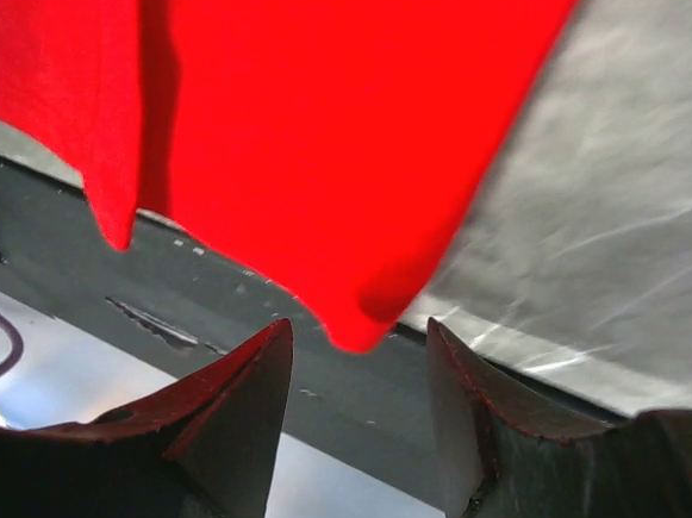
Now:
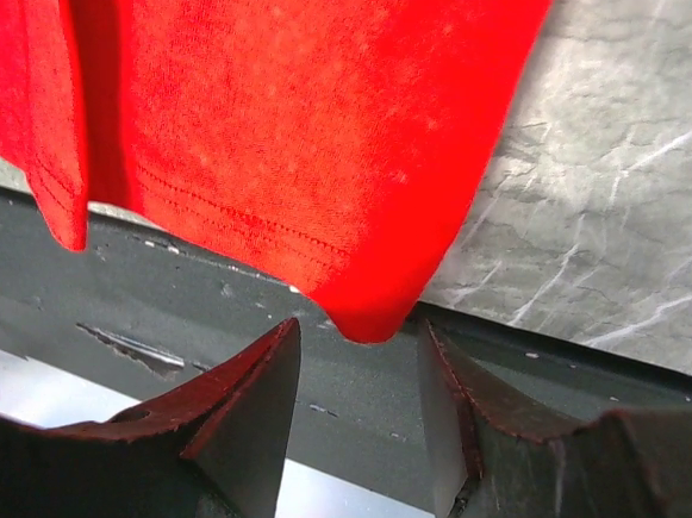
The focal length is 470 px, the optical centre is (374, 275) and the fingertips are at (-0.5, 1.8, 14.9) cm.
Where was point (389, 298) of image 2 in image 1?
[374, 315]
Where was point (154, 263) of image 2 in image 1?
[180, 258]
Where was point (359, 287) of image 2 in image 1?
[349, 306]
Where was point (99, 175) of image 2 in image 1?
[145, 190]
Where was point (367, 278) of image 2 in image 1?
[356, 300]
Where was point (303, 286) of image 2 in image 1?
[303, 296]
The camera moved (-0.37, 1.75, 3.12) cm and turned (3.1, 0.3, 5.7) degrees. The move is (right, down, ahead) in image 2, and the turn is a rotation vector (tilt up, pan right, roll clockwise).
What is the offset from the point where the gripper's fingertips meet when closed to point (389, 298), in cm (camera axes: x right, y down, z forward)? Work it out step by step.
Match in image 1: (374, 315)
Lens distortion: small
Corrected for the turn = (374, 315) rotated by (-3.1, -0.3, -5.7) degrees = (377, 341)
Parallax in y = 341 - 298 = 43 px
Pixels from centre = 341 - 275 = 66 px
Depth = (focal length * move down - pixels from centre * move ahead) / parallax = (470 * 1.75 - 66 * 3.12) / 43 = (822.5 - 205.92) / 43 = 616.58 / 43 = 14.3 cm
Right of the camera = (x - centre x) * depth / focal length = (389 - 374) * 14.3 / 470 = 0.5 cm
Down from the camera = (y - centre y) * depth / focal length = (298 - 275) * 14.3 / 470 = 0.7 cm
From the fingertips = (right, down, depth) - fingertips = (0.5, 0.7, 14.3) - (-0.5, 1.8, 14.9) = (1.0, -1.1, -0.6) cm
Would the fingertips close on that exact spot? maybe
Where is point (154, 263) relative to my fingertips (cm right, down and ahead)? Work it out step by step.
Match in image 1: (180, 258)
Lens distortion: small
Corrected for the turn = (180, 258) rotated by (-3.1, -0.3, -5.7) degrees = (178, 303)
Parallax in y = 303 - 263 = 40 px
Pixels from centre = 303 - 275 = 28 px
Depth = (focal length * move down - pixels from centre * move ahead) / parallax = (470 * 1.75 - 28 * 3.12) / 40 = (822.5 - 87.36) / 40 = 735.14 / 40 = 18.4 cm
Right of the camera = (x - centre x) * depth / focal length = (154 - 374) * 18.4 / 470 = -8.6 cm
Down from the camera = (y - centre y) * depth / focal length = (263 - 275) * 18.4 / 470 = -0.5 cm
From the fingertips = (right, down, depth) - fingertips = (-8.6, -0.5, 18.4) - (-0.5, 1.8, 14.9) = (-8.1, -2.3, 3.5) cm
Would the fingertips close on that exact spot? no
